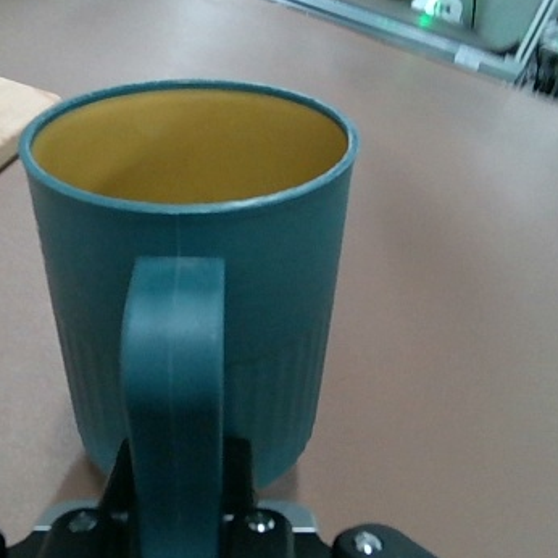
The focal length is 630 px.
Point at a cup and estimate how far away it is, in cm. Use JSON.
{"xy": [207, 308], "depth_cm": 10.5}
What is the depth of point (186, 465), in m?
0.11
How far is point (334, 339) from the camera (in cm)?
30.8
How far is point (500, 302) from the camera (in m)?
0.40
